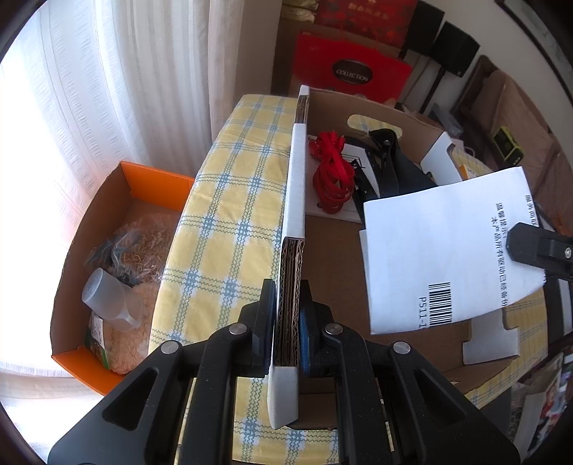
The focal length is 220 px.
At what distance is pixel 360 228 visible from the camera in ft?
0.570

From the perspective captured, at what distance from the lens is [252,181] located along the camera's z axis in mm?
191

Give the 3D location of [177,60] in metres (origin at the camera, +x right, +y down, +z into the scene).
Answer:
(-0.146, -0.232, 0.208)

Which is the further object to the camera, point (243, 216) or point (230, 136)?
point (230, 136)

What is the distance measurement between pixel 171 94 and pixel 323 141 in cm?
24.9

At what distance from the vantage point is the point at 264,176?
19.6 cm

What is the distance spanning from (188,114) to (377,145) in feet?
0.947

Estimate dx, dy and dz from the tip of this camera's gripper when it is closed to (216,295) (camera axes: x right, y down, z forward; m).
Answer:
(-0.046, 0.010, 0.011)

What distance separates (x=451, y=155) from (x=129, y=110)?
17.00 inches

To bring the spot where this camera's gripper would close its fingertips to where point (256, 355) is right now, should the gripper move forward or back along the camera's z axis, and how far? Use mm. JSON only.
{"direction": "back", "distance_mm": 63}

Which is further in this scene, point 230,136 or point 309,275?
point 230,136

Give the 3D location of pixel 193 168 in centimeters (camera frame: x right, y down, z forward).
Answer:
(-18.3, -12.5, 40.7)

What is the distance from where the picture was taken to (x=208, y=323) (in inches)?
5.17

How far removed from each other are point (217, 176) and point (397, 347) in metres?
0.186

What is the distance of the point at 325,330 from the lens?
7.6cm

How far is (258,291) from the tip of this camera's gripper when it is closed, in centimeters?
2.4

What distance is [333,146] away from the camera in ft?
0.589

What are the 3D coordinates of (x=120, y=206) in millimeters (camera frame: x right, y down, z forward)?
(-256, -38, 277)

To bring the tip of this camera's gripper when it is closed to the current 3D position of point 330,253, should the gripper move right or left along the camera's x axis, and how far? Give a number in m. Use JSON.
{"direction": "right", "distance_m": 0.034}

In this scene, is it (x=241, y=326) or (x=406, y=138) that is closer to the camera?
(x=241, y=326)

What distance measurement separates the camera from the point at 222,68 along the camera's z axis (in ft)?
0.784

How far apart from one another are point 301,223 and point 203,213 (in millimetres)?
102

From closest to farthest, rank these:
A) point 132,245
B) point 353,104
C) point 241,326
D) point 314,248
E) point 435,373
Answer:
point 435,373 < point 241,326 < point 314,248 < point 353,104 < point 132,245

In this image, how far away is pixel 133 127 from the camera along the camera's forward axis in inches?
10.15

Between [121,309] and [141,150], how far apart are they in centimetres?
25.8

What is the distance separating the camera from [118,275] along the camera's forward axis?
235 mm

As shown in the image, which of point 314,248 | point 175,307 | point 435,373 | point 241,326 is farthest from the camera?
point 314,248
